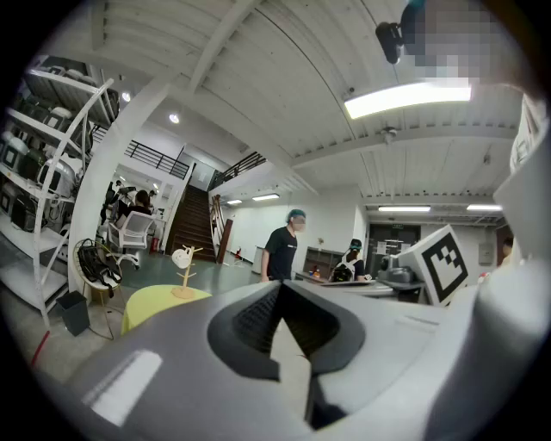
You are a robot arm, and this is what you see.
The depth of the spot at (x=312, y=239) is 303.3 centimetres.
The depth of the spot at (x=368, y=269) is 404.2 centimetres.
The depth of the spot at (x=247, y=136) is 178.2 centimetres.
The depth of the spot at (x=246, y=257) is 439.4 centimetres.
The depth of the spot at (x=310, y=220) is 324.2 centimetres.
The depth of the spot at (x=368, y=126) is 127.0 centimetres.
